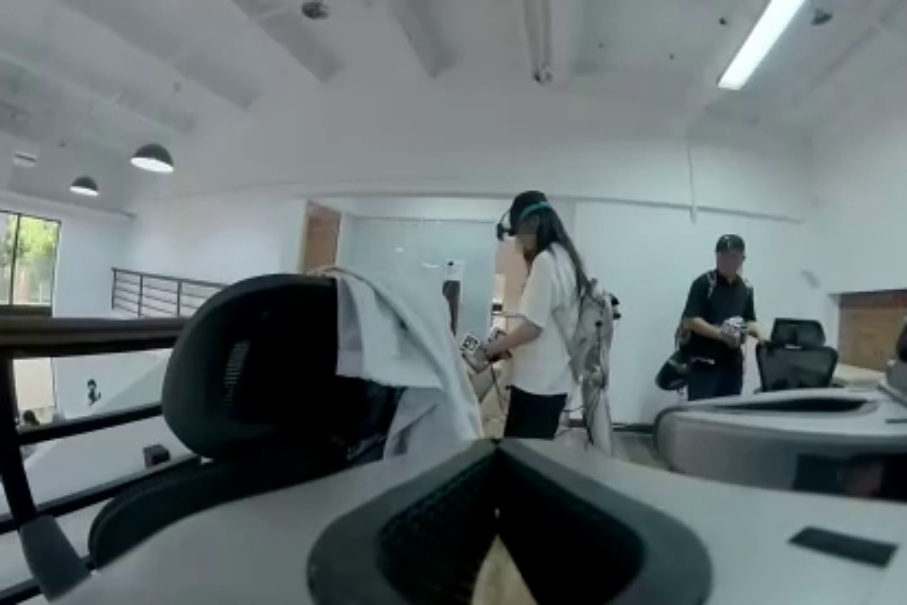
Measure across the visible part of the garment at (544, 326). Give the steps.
True span ≈ 60.1 cm
Opposite edges: (540, 394), (550, 247)
Span in pixels = sqrt((550 - 540)^2 + (394 - 247)^2) = 147 px
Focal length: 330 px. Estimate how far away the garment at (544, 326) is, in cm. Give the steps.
Distance = focal length * true span / span in pixels = 330 * 60.1 / 147 = 134.9 cm
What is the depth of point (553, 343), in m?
1.298
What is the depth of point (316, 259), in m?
4.996
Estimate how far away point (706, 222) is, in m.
2.846
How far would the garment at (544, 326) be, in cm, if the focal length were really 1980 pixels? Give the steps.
Distance = focal length * true span / span in pixels = 1980 * 60.1 / 147 = 809.5 cm
